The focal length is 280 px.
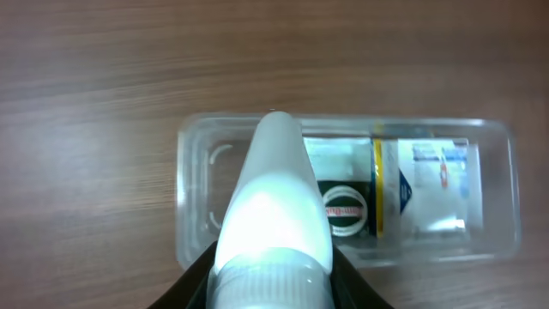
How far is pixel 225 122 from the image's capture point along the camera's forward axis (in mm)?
332

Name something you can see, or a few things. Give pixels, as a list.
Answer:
- white tapered tube (274,206)

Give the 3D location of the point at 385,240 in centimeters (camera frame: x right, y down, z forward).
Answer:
(12.1, 9.3, 30.3)

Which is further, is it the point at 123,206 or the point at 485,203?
the point at 485,203

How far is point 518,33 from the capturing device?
400 mm

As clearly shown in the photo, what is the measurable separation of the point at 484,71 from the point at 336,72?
21.7 cm

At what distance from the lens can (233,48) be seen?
34.1 centimetres

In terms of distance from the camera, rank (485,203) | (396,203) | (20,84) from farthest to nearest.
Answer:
(485,203) → (20,84) → (396,203)

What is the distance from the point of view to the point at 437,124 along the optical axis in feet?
1.211

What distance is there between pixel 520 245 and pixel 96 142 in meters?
0.552

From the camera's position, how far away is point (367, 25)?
369mm

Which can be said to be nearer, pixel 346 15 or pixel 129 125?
pixel 129 125

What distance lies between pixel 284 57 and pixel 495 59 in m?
0.304

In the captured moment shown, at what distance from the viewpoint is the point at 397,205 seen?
282mm

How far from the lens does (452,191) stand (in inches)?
11.11

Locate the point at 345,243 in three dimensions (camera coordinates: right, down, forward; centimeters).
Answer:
(7.9, 9.9, 31.3)

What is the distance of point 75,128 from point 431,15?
47.8 centimetres

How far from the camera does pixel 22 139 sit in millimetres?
301
